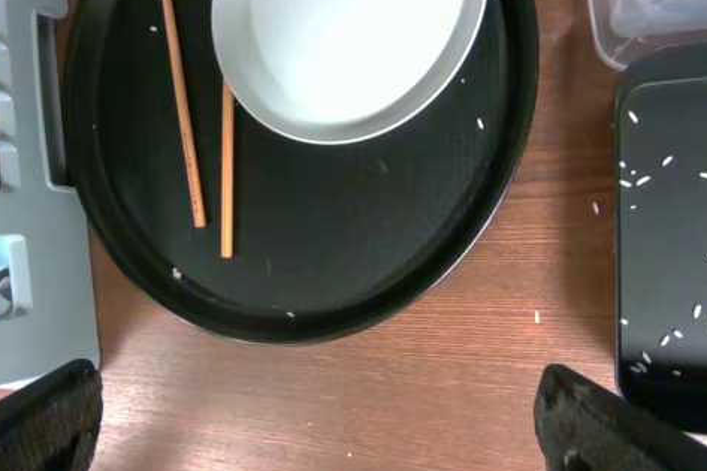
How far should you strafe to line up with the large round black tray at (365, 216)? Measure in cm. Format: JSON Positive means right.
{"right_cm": 3.2}

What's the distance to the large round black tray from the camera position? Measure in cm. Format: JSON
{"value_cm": 32.7}

